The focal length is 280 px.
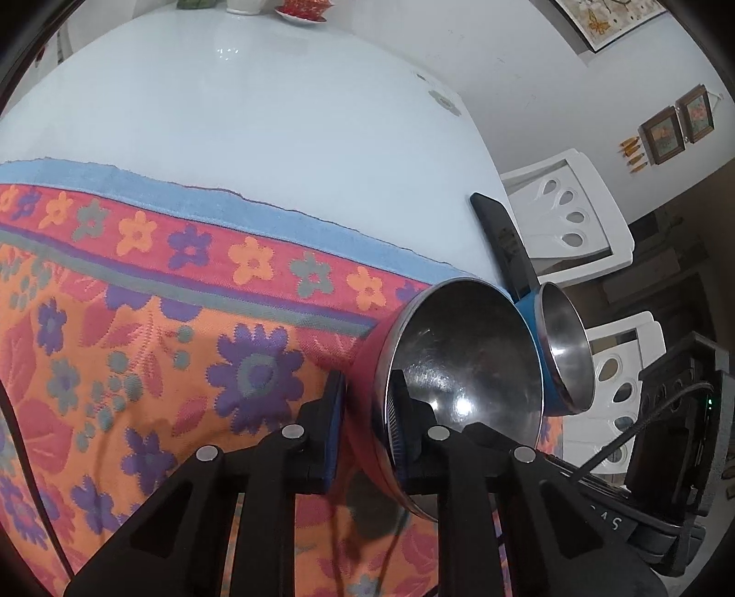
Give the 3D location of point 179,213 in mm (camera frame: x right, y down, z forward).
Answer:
(-110, -55, 136)

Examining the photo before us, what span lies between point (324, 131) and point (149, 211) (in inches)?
7.05

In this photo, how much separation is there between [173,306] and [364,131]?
0.848 ft

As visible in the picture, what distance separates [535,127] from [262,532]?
3.243 feet

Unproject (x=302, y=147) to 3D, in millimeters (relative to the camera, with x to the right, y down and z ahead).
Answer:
(-53, -135, 209)

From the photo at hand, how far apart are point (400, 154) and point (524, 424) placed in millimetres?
285

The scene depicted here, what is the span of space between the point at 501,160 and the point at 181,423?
1008 millimetres

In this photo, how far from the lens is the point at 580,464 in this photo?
370 millimetres

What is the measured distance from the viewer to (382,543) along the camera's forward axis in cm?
12.6

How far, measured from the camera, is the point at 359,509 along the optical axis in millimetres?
130

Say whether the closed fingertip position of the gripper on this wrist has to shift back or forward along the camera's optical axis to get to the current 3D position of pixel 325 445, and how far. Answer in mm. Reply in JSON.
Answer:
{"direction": "back", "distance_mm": 56}

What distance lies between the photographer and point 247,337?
13.6cm

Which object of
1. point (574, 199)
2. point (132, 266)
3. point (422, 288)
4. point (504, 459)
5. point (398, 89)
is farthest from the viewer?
point (574, 199)

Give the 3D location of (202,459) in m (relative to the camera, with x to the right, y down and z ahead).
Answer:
(-0.046, 0.043, 0.062)

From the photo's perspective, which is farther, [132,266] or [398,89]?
[398,89]

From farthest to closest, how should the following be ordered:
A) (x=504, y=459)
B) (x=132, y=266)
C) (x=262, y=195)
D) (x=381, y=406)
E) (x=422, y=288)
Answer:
(x=422, y=288)
(x=262, y=195)
(x=132, y=266)
(x=381, y=406)
(x=504, y=459)

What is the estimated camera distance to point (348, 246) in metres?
0.190

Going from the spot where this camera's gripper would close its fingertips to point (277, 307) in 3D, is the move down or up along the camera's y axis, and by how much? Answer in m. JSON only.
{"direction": "up", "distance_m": 0.034}

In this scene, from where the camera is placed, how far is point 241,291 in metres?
0.142

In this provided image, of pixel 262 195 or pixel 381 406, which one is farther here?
pixel 262 195

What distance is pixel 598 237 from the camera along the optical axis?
442mm

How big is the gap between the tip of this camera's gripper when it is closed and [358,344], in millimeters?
38

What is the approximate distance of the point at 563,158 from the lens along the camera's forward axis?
54.0 cm

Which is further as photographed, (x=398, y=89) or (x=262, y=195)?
(x=398, y=89)

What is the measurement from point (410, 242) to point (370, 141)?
0.130 meters

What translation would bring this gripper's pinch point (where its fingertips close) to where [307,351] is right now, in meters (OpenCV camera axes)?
(-0.031, -0.011, 0.019)

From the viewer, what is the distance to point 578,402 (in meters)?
0.181
